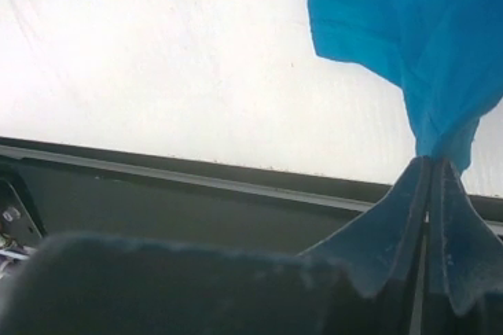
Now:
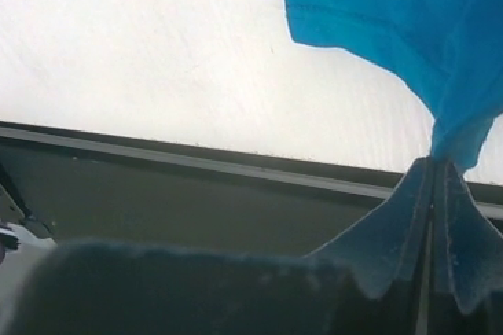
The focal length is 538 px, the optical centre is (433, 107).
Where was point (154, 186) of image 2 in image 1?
[171, 206]
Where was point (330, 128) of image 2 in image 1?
[343, 142]
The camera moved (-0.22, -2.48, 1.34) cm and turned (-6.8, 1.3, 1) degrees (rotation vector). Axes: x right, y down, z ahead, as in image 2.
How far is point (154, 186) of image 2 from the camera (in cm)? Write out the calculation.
Same point in image 1: (171, 206)
Lens distortion: small
With the camera's turn undone = (171, 206) rotated by (6.8, -1.3, -1) degrees = (161, 146)
Disparity in y = 146 − 186 = -40 px
Pixels from centre = 146 − 107 = 39 px
Depth = (focal length × move down − pixels from centre × move ahead) ÷ disparity = (538 × (-2.48) − 39 × 1.34) ÷ (-40) = (-1334.24 − 52.26) ÷ (-40) = -1386.5 ÷ (-40) = 34.7 cm
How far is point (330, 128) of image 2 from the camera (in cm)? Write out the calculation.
Same point in image 1: (343, 142)
Lens distortion: small
With the camera's turn undone = (343, 142) rotated by (6.8, -1.3, -1) degrees = (331, 80)
Disparity in y = 80 − 128 = -48 px
Pixels from centre = 80 − 107 = -27 px
Depth = (focal length × move down − pixels from centre × move ahead) ÷ disparity = (538 × (-2.48) − (-27) × 1.34) ÷ (-48) = (-1334.24 − (-36.18)) ÷ (-48) = -1298.06 ÷ (-48) = 27.0 cm
